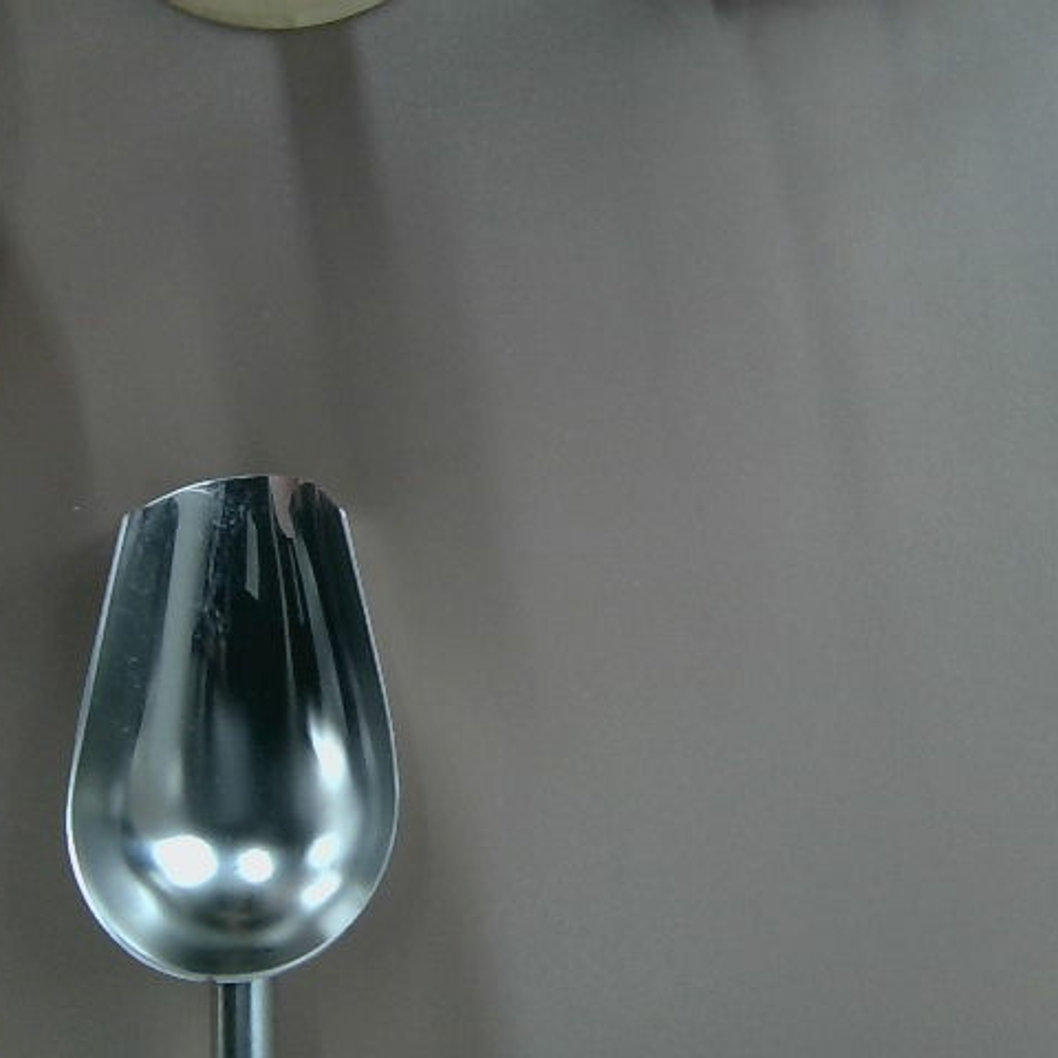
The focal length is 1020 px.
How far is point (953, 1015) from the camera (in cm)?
33.0
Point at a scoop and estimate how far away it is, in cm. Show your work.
Position in the image: (234, 748)
Opposite edges: (71, 767), (397, 767)
Apparent size = 397 - 71 = 326 px
Physical size ≈ 9.7 cm
Depth = focal length × physical size / apparent size = 1020 × 9.7 / 326 = 30.3 cm
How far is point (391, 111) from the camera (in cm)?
33.3
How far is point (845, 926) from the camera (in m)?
0.331
